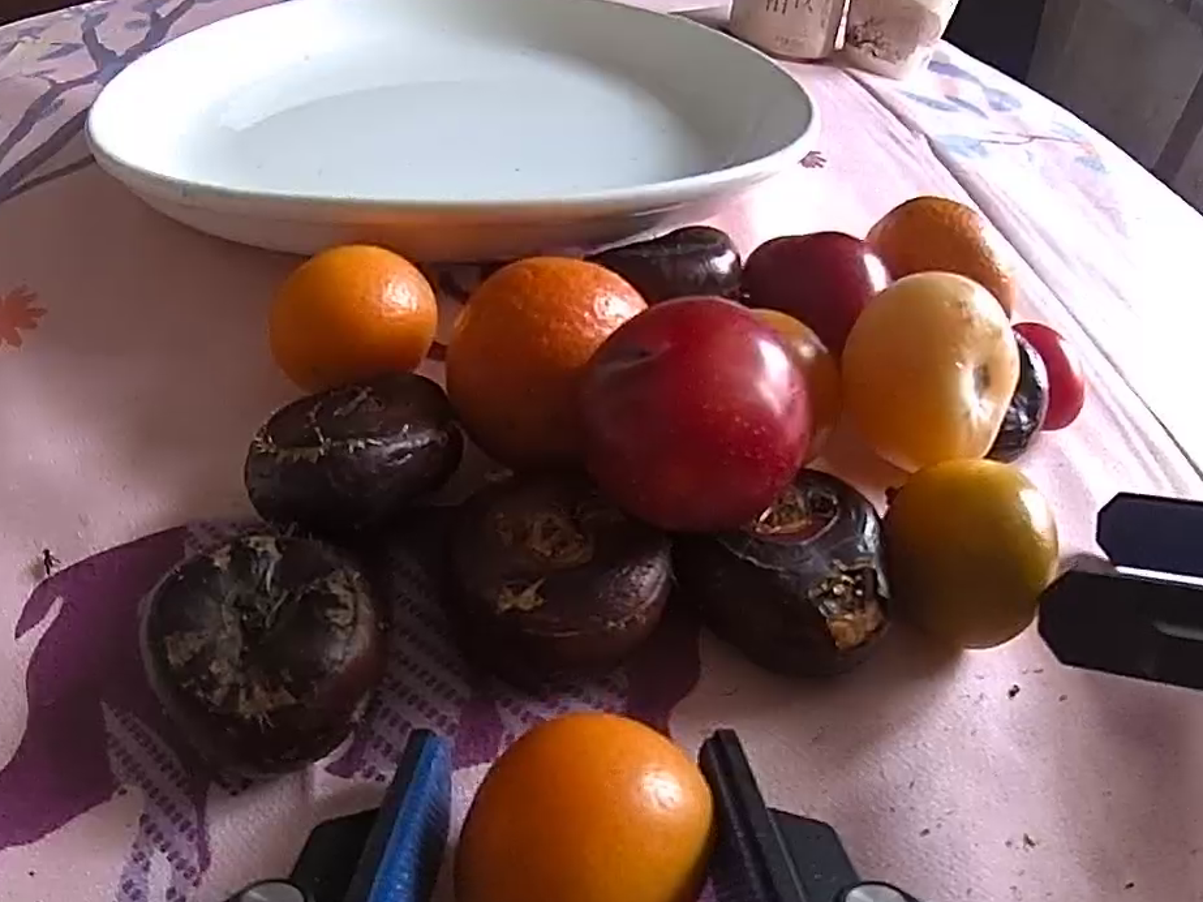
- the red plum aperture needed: 1.5 inches.
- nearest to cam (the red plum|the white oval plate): The red plum.
